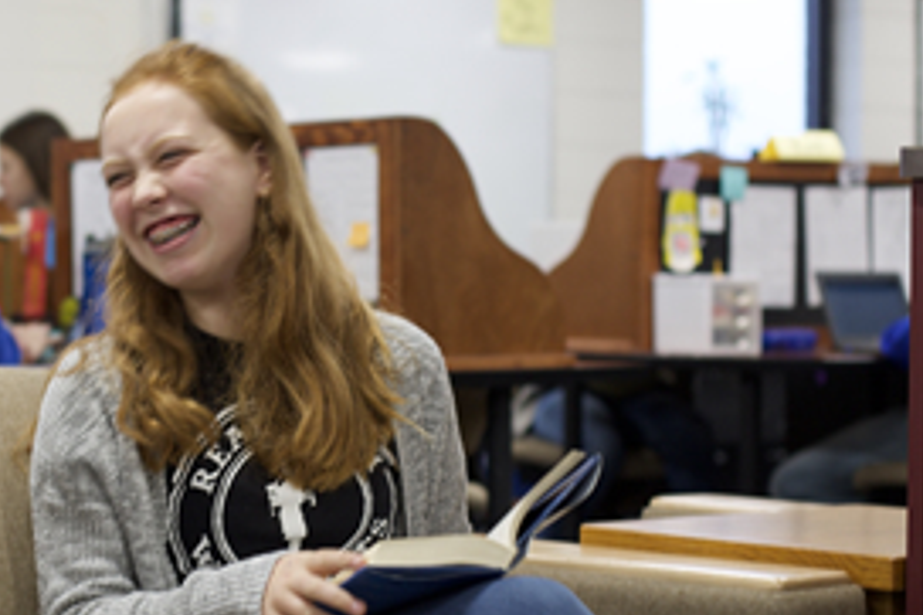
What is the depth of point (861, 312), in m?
4.691
